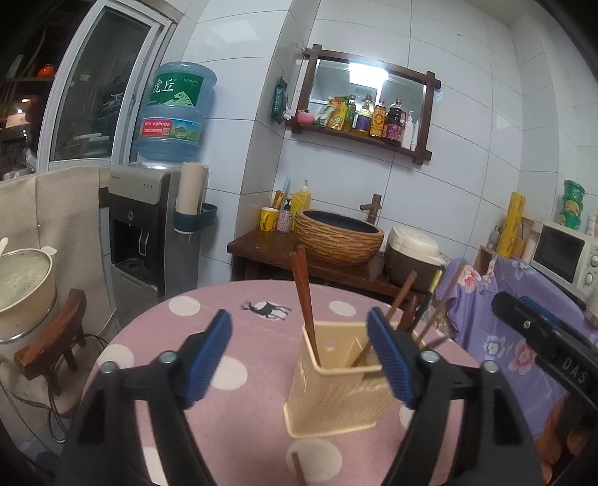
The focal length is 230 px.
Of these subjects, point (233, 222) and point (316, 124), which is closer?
point (233, 222)

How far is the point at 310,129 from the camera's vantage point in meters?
1.04

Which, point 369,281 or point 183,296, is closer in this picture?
point 183,296

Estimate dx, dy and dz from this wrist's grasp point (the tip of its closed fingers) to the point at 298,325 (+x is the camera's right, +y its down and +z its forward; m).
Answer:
(-0.003, 0.122, 0.333)

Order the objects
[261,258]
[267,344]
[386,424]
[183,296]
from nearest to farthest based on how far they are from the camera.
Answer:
[386,424] → [267,344] → [183,296] → [261,258]

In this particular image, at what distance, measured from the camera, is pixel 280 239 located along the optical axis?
1.02 m

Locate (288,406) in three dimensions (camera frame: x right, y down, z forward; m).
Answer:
(-0.014, 0.207, 0.254)

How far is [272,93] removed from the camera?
2.614 ft

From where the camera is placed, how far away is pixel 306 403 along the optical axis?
19.4 centimetres

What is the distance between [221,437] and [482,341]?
3.297 ft

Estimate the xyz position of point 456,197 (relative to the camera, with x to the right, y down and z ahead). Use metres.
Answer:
(0.874, -0.300, 1.030)

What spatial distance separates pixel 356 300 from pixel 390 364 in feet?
1.84

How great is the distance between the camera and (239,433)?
0.694 ft

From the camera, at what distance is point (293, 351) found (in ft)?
1.28

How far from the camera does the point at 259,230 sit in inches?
42.70

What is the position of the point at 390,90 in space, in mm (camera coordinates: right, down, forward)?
(493, -867, 942)

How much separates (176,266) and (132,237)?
218 millimetres

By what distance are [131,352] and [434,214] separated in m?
1.35

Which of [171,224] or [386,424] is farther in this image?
[171,224]

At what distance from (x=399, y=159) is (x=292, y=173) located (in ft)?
1.90

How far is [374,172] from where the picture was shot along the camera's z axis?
1.09 m

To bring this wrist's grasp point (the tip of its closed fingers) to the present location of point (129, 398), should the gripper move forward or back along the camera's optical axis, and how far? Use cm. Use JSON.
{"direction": "back", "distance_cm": 7.9}

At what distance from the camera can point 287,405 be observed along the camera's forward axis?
26.1 cm

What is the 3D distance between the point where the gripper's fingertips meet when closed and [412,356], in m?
0.07

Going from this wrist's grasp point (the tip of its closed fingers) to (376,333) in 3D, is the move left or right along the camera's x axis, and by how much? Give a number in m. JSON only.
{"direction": "right", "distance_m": 0.037}

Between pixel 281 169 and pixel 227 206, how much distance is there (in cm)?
44.6

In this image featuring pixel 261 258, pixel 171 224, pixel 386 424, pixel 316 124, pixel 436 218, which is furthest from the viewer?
pixel 436 218
